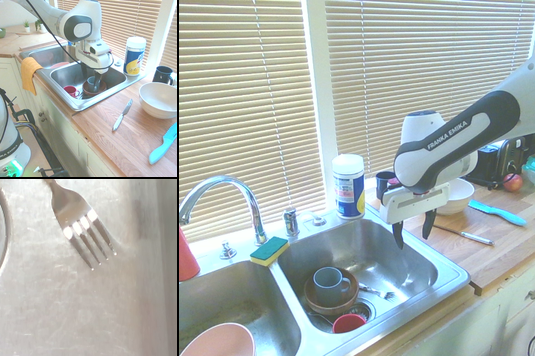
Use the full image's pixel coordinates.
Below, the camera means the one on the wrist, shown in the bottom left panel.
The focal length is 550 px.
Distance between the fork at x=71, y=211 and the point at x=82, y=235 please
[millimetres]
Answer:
19 millimetres
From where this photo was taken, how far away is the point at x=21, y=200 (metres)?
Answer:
0.405 metres
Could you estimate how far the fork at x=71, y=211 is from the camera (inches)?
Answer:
15.9 inches
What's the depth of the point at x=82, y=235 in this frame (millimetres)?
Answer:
405 millimetres
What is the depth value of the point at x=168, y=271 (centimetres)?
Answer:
38.6 centimetres
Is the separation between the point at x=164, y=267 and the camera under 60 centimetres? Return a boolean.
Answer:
true
